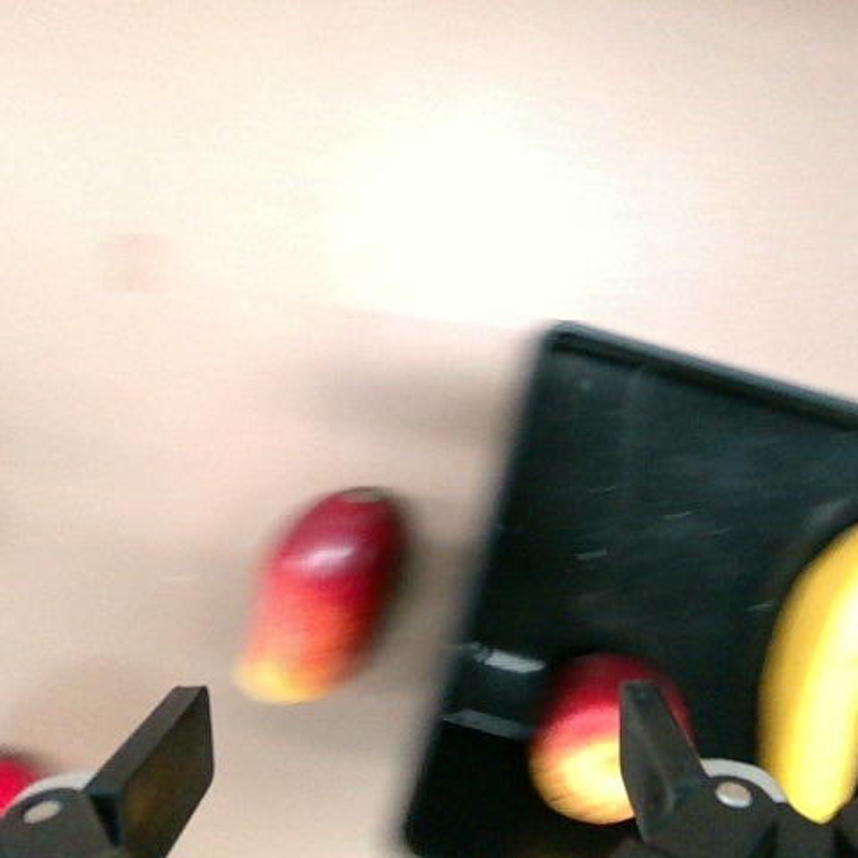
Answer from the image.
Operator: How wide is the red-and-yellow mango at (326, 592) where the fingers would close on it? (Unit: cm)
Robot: About 6.4 centimetres across.
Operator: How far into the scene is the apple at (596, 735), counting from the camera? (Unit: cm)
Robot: Estimated at 32.2 centimetres.
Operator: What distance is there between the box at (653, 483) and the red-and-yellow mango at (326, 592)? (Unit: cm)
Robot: About 17.3 centimetres apart.
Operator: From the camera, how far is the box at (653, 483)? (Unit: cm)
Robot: I'd say 35.8 centimetres.
